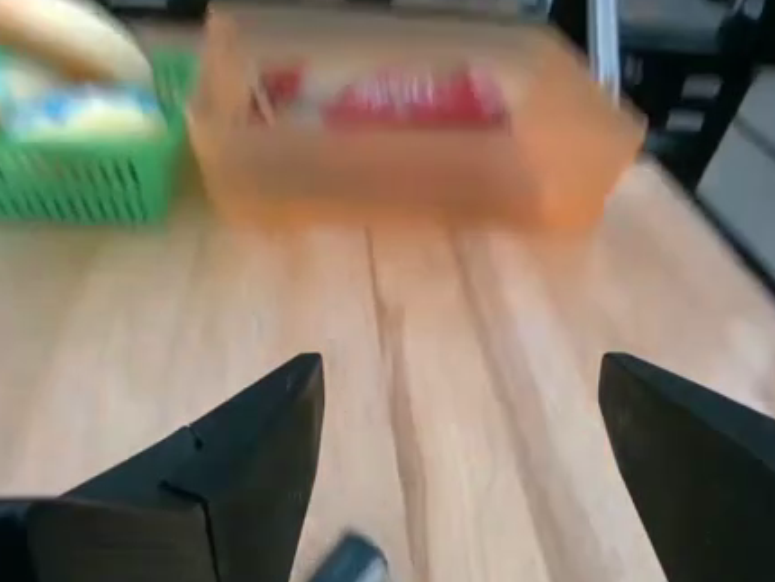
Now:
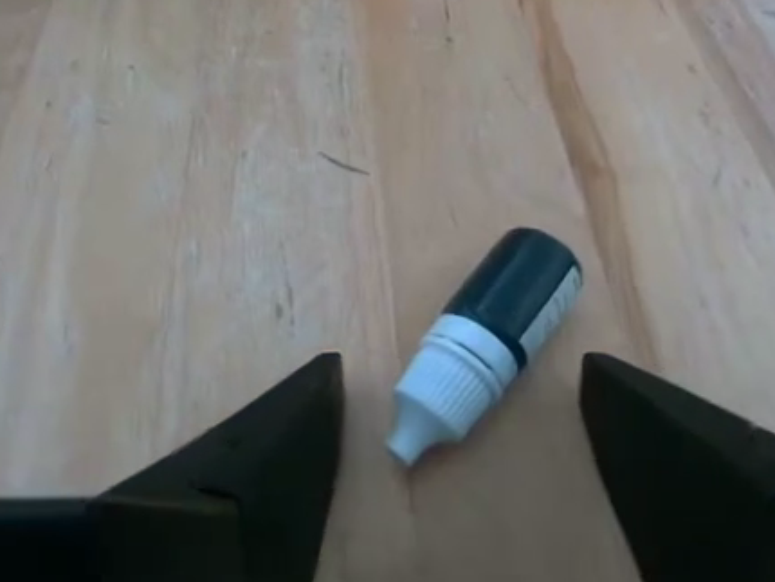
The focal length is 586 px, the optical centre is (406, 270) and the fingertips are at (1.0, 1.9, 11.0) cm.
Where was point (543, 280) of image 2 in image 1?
[361, 575]
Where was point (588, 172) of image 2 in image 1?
[409, 481]
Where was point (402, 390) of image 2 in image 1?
out of view
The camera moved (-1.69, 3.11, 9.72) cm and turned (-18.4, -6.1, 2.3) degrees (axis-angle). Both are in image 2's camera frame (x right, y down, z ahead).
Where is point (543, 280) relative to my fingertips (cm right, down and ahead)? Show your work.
Same point in image 1: (361, 575)
Lens distortion: small
With the camera's turn undone = (361, 575) rotated by (18.4, 6.1, -2.3) degrees = (433, 364)
Shift in x = 433 − 543 = -110 px
Pixels from centre = 433 − 406 = 27 px
Depth = (focal length × move right − pixels from centre × move ahead) / shift = (586 × (-1.69) − 27 × 9.72) / (-110) = (-990.34 − 262.44) / (-110) = -1252.78 / (-110) = 11.4 cm
Right of the camera = (x − centre x) × depth / focal length = (543 − 406) × 11.4 / 586 = 2.7 cm
Down from the camera = (y − centre y) × depth / focal length = (280 − 270) × 11.4 / 586 = 0.2 cm
From the fingertips = (right, down, depth) − fingertips = (2.7, 0.2, 11.4) − (1.0, 1.9, 11.0) = (1.7, -1.7, 0.4) cm
Between the fingers? maybe
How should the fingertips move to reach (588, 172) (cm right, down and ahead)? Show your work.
Same point in image 1: (409, 481)
Lens distortion: small
With the camera's turn undone = (409, 481) rotated by (18.4, 6.1, -2.3) degrees = (475, 283)
Shift in x = 475 − 588 = -113 px
Pixels from centre = 475 − 406 = 69 px
Depth = (focal length × move right − pixels from centre × move ahead) / shift = (586 × (-1.69) − 69 × 9.72) / (-113) = (-990.34 − 670.68) / (-113) = -1661.02 / (-113) = 14.7 cm
Right of the camera = (x − centre x) × depth / focal length = (588 − 406) × 14.7 / 586 = 4.6 cm
Down from the camera = (y − centre y) × depth / focal length = (172 − 270) × 14.7 / 586 = -2.5 cm
From the fingertips = (right, down, depth) − fingertips = (4.6, -2.5, 14.7) − (1.0, 1.9, 11.0) = (3.6, -4.4, 3.7) cm
Between the fingers? no
